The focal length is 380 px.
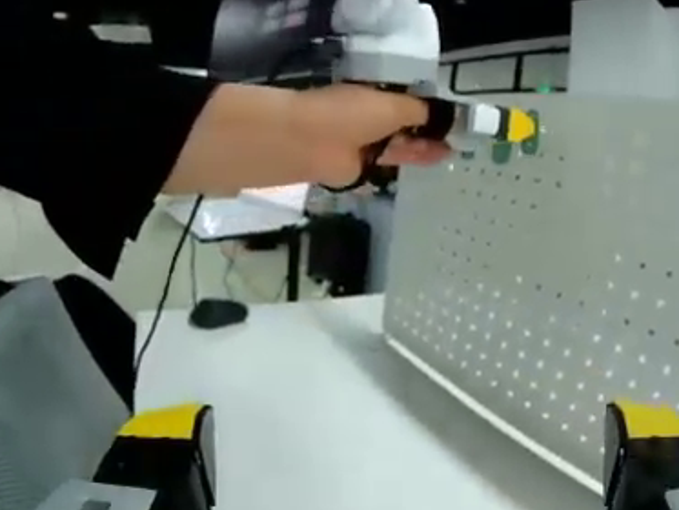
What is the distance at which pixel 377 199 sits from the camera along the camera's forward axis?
2.74 metres

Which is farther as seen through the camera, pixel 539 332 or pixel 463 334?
pixel 463 334

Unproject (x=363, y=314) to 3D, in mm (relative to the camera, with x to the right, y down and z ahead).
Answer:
(42, 108, 699)

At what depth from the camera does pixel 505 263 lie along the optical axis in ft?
1.25

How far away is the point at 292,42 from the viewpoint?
76.2 cm

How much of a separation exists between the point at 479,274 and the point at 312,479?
285 mm

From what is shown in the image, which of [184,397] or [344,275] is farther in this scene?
[344,275]

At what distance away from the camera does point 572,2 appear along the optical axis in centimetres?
220.0

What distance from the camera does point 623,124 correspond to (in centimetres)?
24.5

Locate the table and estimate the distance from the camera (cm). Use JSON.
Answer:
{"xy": [348, 470], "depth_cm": 32.9}

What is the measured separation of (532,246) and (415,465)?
0.25m

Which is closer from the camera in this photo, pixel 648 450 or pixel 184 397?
pixel 648 450

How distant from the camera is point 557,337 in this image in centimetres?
32.3

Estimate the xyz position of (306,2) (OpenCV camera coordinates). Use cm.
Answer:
(-9.6, -55.2, 72.3)

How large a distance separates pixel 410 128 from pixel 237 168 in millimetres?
131

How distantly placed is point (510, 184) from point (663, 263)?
0.18m

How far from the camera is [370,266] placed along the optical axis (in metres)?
2.81

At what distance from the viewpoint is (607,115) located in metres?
0.26
